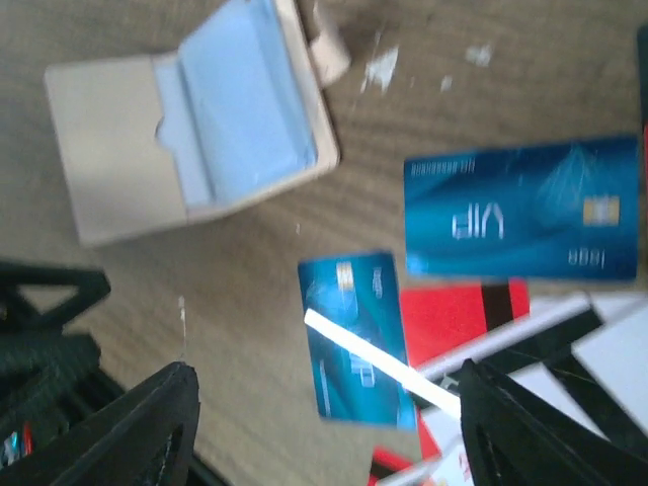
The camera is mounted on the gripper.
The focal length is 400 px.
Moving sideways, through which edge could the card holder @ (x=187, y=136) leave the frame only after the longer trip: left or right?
right
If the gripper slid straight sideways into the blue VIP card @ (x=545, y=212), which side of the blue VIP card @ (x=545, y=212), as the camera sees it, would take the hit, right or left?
left
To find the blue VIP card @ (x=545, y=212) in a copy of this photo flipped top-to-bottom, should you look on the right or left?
right
